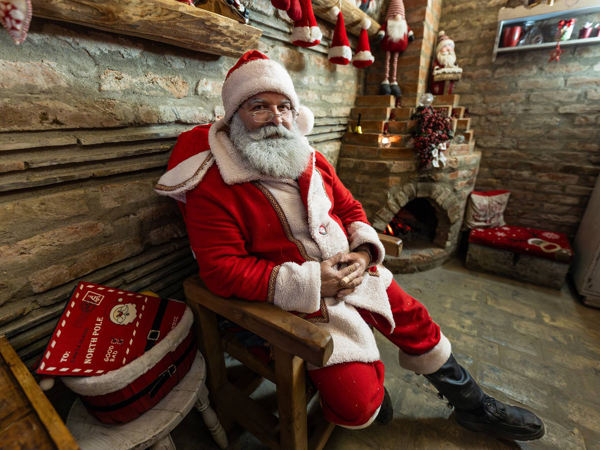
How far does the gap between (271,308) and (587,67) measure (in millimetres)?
3649

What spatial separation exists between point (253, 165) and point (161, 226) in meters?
0.61

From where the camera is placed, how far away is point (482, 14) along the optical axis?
9.04 feet

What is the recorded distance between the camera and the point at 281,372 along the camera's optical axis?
0.97 m

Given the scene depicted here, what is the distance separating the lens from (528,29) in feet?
8.39

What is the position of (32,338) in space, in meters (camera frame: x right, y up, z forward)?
(-0.98, -0.42, 1.05)

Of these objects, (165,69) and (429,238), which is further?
(429,238)

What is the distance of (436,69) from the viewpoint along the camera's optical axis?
2.89 m

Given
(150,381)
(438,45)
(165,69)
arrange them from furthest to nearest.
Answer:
(438,45) > (165,69) > (150,381)

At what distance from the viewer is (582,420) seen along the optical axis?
1.38 meters

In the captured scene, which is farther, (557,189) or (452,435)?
(557,189)

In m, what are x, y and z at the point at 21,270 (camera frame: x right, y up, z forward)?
(-0.97, -0.16, 1.00)

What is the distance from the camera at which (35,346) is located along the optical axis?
107cm

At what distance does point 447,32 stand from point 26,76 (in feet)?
12.3

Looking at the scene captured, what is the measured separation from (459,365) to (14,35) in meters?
2.04

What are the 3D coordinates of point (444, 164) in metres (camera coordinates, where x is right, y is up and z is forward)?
(1.40, 0.58, 2.50)

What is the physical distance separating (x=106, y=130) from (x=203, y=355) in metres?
1.07

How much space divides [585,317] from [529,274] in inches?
20.5

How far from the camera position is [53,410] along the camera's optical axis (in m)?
0.71

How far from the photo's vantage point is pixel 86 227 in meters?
1.12

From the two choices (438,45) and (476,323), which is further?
(438,45)

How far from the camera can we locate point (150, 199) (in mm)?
1313

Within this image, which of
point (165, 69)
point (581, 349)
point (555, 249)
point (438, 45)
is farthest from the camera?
point (438, 45)
